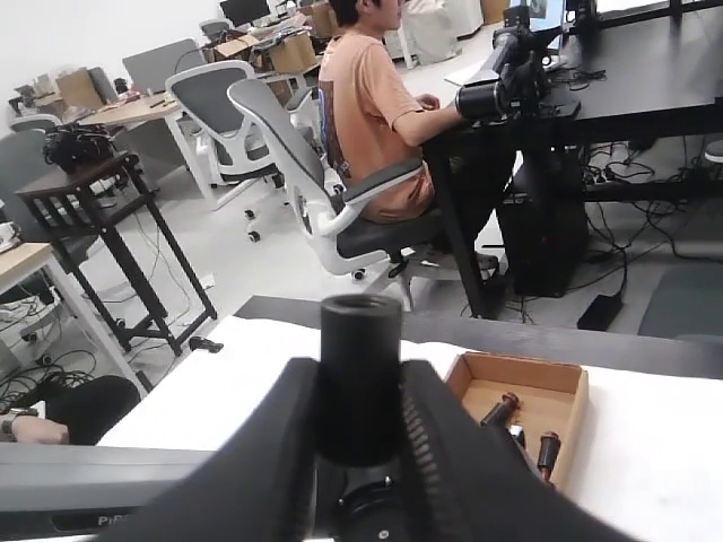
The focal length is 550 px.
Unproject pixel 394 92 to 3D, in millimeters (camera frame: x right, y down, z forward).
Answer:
(90, -444, 1591)

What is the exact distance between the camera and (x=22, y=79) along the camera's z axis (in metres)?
4.375

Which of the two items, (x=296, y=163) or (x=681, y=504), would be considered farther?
(x=296, y=163)

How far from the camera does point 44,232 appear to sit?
2.431 metres

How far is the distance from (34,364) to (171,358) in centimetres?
83.5

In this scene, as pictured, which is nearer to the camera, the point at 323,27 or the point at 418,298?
the point at 418,298

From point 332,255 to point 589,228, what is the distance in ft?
3.385

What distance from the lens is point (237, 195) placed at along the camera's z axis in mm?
3907

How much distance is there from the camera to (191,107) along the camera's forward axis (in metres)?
2.772

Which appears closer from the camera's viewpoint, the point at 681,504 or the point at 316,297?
the point at 681,504

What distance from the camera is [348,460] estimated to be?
0.377 ft

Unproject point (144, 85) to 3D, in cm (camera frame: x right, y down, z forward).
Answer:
(-167.9, -123.4, 426.3)

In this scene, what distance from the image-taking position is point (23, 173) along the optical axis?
2.580 m

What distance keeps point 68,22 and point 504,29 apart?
4.370 m

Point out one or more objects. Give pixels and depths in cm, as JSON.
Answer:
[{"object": "black sleeve", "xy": [359, 361], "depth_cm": 11.3}, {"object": "cardboard box", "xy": [565, 390], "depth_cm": 64.4}]

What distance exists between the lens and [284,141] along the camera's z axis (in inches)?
66.97

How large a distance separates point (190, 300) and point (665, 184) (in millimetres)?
2146

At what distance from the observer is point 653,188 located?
7.019 ft
